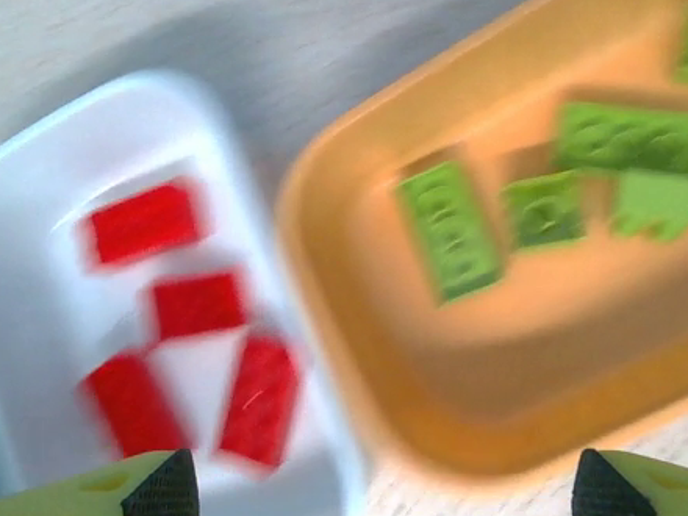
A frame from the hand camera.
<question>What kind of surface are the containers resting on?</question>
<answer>They are on a pale, whitish-grey surface with a faint streaky pattern.</answer>
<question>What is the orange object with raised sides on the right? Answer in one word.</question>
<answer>Bowl</answer>
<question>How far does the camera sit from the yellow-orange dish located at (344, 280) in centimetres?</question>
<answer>29.5 cm</answer>
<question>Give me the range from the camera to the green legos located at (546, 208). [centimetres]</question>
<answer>26.9 cm</answer>
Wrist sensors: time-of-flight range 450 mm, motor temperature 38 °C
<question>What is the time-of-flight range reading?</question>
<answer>450 mm</answer>
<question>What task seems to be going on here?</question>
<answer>Sorting toy bricks by colour</answer>
